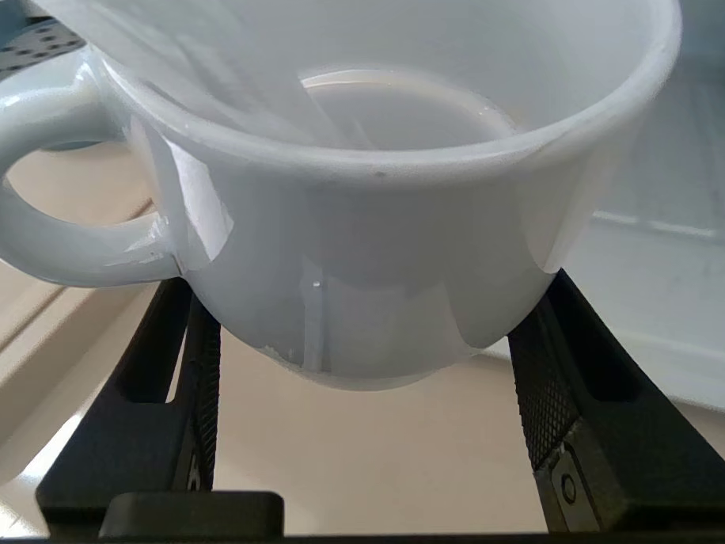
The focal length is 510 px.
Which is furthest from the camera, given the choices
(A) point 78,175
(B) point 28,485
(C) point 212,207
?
(A) point 78,175

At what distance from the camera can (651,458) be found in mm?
77

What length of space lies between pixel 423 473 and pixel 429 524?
0.83 inches

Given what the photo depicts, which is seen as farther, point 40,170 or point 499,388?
point 40,170

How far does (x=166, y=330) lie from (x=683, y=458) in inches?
3.49

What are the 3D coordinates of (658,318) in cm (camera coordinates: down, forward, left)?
(1.9, 21.3, -11.8)

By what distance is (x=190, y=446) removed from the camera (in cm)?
7.7

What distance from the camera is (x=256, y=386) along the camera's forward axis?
0.839 ft

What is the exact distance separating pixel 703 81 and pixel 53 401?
0.400 m

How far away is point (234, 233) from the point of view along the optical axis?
0.070 meters

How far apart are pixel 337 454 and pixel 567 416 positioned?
163 millimetres

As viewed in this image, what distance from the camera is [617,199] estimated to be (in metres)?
0.255

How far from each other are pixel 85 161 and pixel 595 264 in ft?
1.181

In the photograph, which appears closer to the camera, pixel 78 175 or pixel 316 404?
pixel 316 404

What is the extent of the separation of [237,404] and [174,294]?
0.160 meters

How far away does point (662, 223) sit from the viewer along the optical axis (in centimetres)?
24.4

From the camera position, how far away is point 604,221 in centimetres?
24.7

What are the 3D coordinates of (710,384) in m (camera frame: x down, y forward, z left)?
(0.041, 0.197, -0.127)

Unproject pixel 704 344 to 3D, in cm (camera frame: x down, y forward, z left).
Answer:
(2.8, 20.6, -13.1)

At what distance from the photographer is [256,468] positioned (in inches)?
9.02

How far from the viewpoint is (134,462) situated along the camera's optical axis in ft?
0.230

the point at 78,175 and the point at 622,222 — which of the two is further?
the point at 78,175

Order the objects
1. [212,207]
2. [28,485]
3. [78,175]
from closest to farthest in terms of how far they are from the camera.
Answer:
[212,207], [28,485], [78,175]
